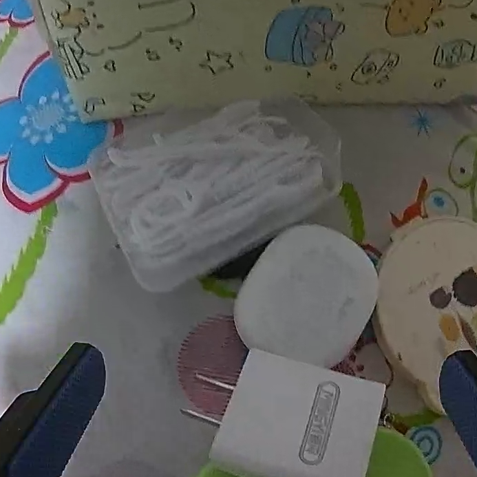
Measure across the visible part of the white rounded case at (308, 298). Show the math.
True size ≈ 4.5 cm
Endpoints: (252, 267), (364, 329)
Apparent size = √((364 - 252)² + (329 - 267)²) = 128 px
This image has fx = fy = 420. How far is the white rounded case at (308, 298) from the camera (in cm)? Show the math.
Depth = focal length · true size / apparent size = 420 · 4.5 / 128 = 14.8 cm
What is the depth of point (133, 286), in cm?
15.8
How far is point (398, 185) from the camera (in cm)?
18.5
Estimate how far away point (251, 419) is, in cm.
11.5
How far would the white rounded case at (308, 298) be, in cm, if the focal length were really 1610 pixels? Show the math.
Depth = focal length · true size / apparent size = 1610 · 4.5 / 128 = 56.6 cm
